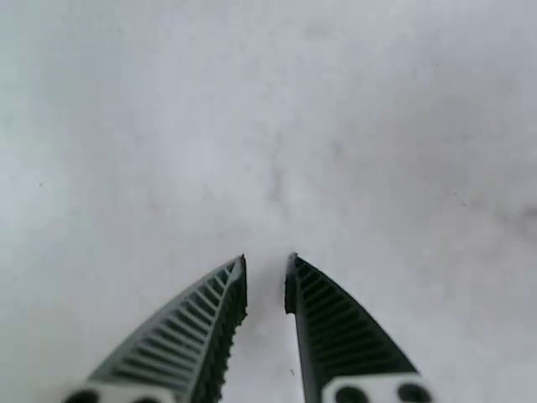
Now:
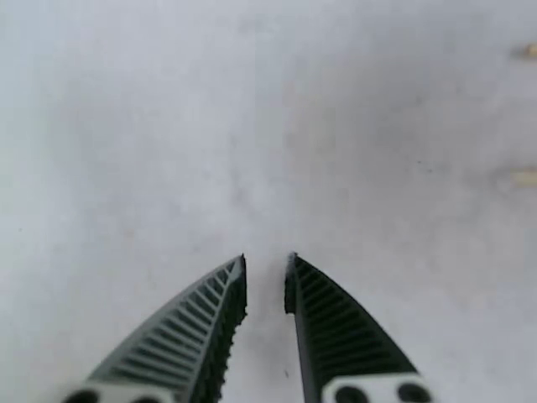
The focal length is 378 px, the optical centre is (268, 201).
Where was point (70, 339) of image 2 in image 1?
[69, 303]
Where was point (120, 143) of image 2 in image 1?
[155, 115]
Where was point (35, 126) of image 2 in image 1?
[68, 81]
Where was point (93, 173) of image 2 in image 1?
[122, 140]
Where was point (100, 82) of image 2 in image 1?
[145, 50]
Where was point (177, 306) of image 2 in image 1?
moved
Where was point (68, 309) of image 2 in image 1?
[71, 273]
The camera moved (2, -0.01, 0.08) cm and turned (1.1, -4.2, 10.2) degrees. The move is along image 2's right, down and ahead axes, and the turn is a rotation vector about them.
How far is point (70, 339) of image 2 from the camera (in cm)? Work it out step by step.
Same point in image 1: (69, 303)
Lens distortion: small
With the camera's turn undone = (69, 303) rotated by (-1.1, 4.2, -10.2) degrees = (123, 338)
Shift in x = 123 - 70 = 53 px
Pixels from centre = 123 - 268 = -145 px
Depth = (focal length * move right - pixels from centre * move ahead) / shift = (378 * 2 - (-145) * 0.08) / 53 = (756 - (-11.6)) / 53 = 767.6 / 53 = 14.5 cm
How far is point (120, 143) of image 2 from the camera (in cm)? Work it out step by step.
Same point in image 1: (155, 115)
Lens distortion: small
With the camera's turn undone = (155, 115) rotated by (-1.1, 4.2, -10.2) degrees = (172, 143)
Shift in x = 172 - 120 = 52 px
Pixels from centre = 172 - 268 = -96 px
Depth = (focal length * move right - pixels from centre * move ahead) / shift = (378 * 2 - (-96) * 0.08) / 52 = (756 - (-7.68)) / 52 = 763.68 / 52 = 14.7 cm
